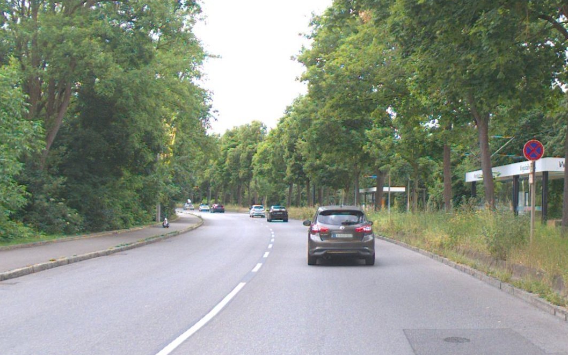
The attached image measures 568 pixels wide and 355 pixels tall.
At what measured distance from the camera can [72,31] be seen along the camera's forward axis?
116 feet

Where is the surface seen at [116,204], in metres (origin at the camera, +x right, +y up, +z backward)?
(-8.41, -1.34, -45.12)

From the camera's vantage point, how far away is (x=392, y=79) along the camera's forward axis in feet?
107

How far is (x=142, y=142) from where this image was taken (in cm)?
4281

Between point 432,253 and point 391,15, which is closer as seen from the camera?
point 391,15

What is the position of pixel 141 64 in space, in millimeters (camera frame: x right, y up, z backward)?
(-6338, 4838, -39992)

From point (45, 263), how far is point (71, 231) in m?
14.6

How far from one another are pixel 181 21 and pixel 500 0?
1022 inches

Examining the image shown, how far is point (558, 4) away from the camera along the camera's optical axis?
15.9 metres

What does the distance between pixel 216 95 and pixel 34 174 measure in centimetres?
4108

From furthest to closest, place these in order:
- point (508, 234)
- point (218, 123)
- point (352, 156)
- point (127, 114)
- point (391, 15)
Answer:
1. point (218, 123)
2. point (352, 156)
3. point (127, 114)
4. point (391, 15)
5. point (508, 234)

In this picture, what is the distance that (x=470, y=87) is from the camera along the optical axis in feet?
57.6

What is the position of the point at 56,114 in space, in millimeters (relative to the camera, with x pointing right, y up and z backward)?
(-10058, 2662, -40011)

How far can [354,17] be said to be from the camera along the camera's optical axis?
711 inches

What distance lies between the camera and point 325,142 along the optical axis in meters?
54.7

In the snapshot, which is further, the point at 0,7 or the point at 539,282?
the point at 0,7

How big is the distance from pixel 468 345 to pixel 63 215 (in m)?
27.3

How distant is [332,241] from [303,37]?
36.5m

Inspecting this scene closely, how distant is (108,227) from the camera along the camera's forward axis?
137 ft

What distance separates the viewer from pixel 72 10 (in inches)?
1451

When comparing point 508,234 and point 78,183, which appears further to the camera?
point 78,183

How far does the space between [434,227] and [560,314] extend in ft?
55.2

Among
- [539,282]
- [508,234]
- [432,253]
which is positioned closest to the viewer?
[539,282]
